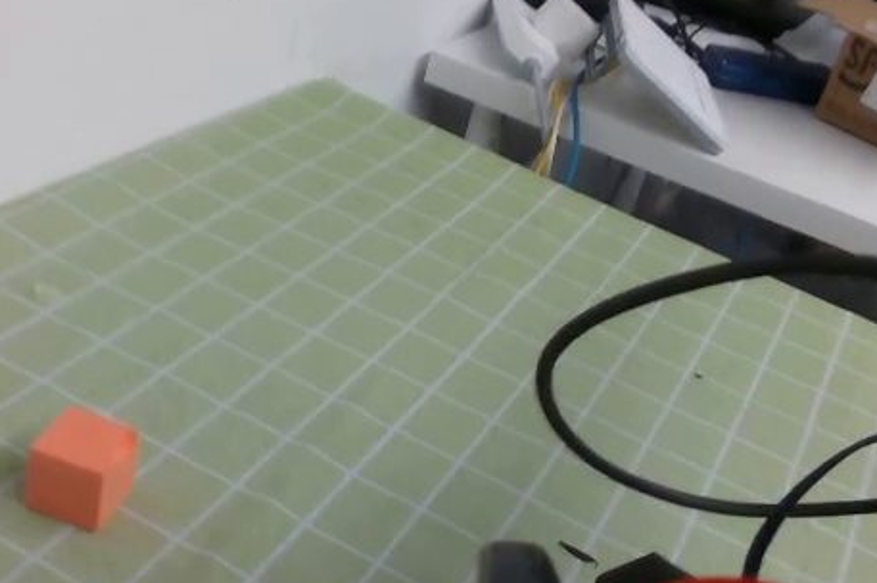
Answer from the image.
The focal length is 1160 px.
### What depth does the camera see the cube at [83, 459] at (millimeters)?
506 mm.

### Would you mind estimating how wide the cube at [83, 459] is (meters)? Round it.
0.05 m.

